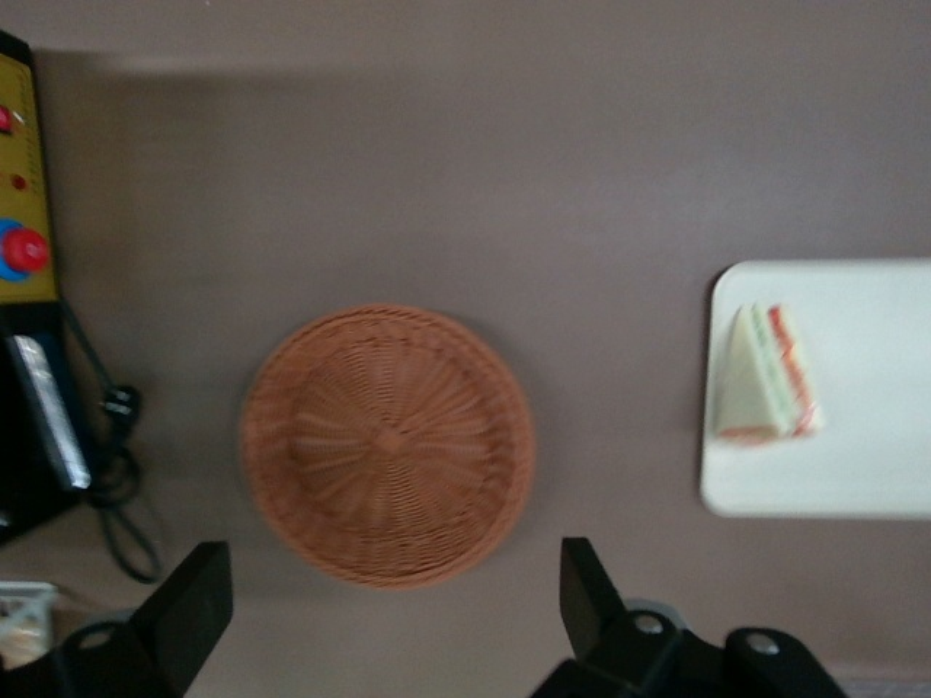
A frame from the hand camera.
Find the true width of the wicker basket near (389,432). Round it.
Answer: Roughly 29 cm.
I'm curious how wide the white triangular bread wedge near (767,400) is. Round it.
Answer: Roughly 9 cm.
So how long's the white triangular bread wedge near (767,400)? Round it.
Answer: Roughly 13 cm.
